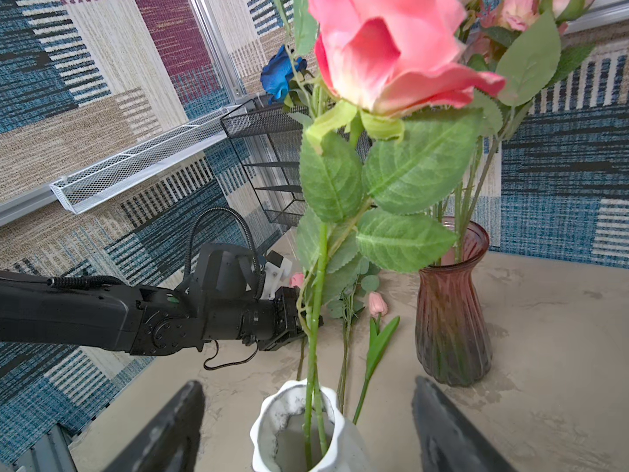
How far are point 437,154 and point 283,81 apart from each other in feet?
1.006

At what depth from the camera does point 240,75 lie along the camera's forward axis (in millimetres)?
800

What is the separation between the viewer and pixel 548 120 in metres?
0.486

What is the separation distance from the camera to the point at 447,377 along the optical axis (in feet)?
1.422

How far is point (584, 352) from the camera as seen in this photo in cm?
42.3

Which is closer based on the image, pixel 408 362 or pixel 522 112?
pixel 522 112

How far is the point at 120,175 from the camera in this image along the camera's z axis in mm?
608

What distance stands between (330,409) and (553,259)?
0.588 m

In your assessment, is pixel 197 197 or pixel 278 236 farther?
pixel 278 236

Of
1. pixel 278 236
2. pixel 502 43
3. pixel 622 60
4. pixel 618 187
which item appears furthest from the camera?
pixel 278 236

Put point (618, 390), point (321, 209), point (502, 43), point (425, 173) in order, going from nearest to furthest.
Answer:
point (425, 173), point (321, 209), point (502, 43), point (618, 390)

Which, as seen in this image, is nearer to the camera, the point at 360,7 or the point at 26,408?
the point at 360,7

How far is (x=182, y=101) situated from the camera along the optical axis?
74.2 centimetres

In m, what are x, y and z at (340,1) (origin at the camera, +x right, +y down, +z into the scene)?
(0.010, -0.085, 0.114)

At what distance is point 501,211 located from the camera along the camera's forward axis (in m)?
0.604

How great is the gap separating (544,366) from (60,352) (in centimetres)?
88.0

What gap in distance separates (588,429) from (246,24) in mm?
906

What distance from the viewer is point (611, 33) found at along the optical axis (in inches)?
15.58

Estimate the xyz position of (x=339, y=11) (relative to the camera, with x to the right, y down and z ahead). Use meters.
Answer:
(0.010, -0.083, 0.116)

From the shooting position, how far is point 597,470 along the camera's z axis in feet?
1.080

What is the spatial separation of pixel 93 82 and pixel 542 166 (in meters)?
0.878

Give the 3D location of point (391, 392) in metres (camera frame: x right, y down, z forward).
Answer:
(0.118, 0.225, 0.462)

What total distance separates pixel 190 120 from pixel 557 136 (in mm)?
784
